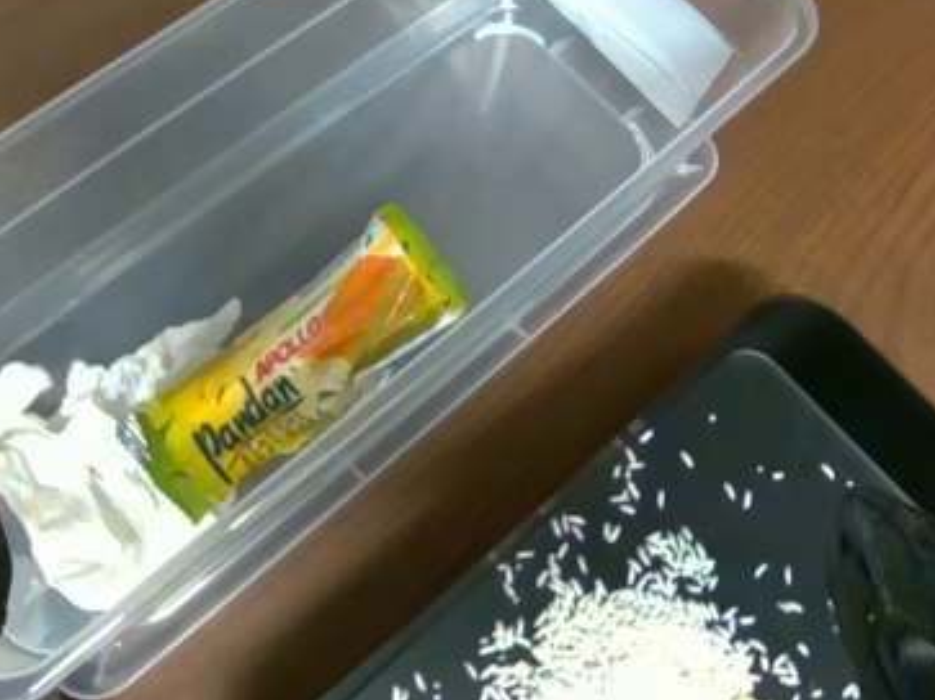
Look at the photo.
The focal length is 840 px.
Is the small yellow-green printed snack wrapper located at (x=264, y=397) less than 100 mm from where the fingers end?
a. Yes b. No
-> b
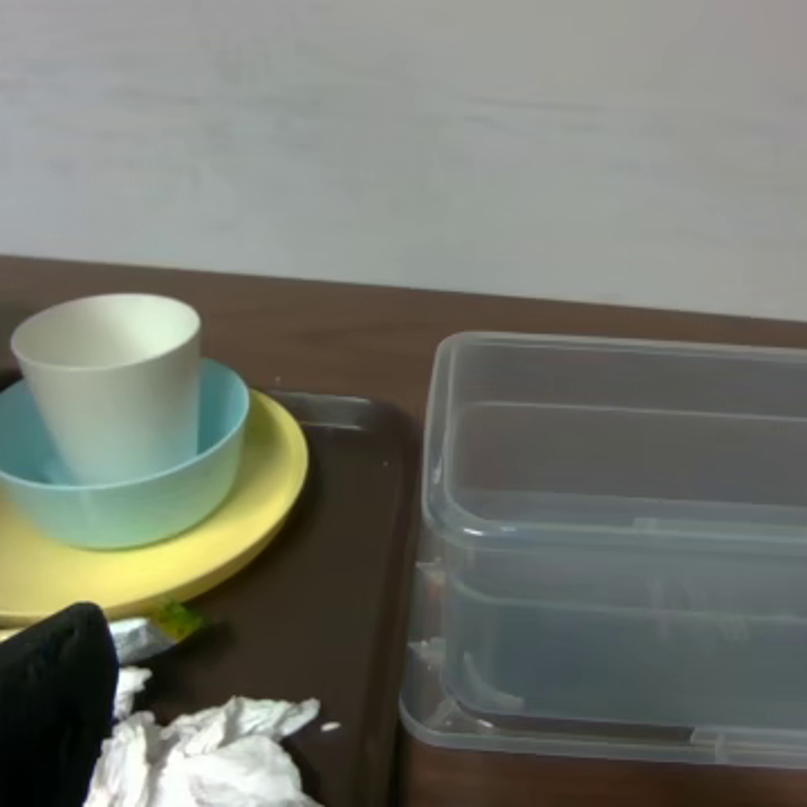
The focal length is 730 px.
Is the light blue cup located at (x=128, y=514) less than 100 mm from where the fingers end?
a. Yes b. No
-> b
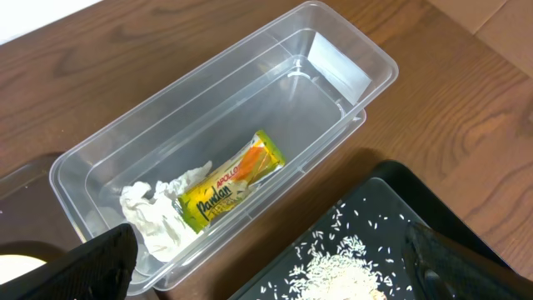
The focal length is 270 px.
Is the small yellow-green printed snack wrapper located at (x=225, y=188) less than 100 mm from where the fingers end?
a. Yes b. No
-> b
